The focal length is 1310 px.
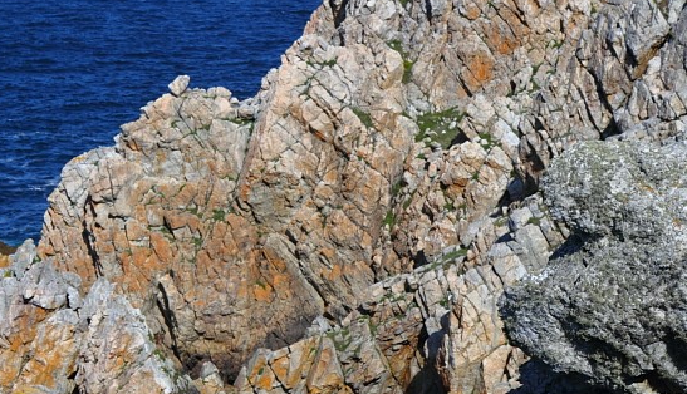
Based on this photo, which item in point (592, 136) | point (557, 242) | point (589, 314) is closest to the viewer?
point (589, 314)

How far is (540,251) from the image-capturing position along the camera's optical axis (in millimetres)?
42112

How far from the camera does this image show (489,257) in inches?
1711

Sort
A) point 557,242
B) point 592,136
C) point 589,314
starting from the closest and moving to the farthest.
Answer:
point 589,314 → point 557,242 → point 592,136

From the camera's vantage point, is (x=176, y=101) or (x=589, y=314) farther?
(x=176, y=101)

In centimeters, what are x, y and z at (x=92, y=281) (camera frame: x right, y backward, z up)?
(-1070, -5559, -362)

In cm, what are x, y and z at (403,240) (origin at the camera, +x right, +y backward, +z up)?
(245, -5391, -176)

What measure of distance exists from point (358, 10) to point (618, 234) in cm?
3569

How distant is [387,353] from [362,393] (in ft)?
6.04

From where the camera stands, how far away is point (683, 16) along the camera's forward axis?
49283 mm

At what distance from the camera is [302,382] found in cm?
5022

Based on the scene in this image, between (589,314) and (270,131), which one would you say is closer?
(589,314)

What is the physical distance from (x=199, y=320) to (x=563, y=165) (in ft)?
97.1

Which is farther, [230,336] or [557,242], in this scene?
[230,336]

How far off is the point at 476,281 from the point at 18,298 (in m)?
19.1

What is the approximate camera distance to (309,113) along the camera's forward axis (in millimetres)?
55697

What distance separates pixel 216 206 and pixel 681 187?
31157mm

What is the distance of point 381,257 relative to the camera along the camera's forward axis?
179 ft

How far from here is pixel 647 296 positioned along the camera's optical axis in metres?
26.7

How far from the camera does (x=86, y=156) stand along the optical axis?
193 ft

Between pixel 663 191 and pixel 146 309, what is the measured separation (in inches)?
1262

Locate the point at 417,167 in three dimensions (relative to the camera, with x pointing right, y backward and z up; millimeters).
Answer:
(3085, -55169, 1236)

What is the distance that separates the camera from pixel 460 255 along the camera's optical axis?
4757 cm
